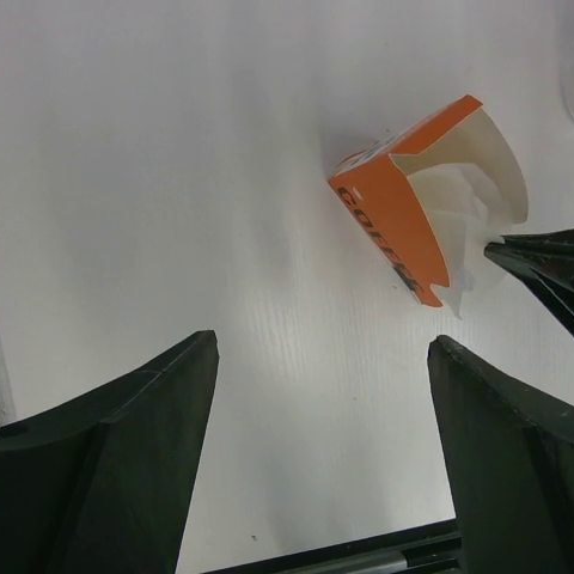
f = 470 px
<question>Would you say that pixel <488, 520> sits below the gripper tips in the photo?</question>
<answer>Yes.</answer>
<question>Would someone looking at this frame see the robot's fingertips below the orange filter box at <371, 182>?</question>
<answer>Yes.</answer>
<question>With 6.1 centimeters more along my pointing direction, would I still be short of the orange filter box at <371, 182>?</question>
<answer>yes</answer>
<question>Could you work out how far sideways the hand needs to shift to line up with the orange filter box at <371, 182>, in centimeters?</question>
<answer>About 3 centimeters right, I think.</answer>
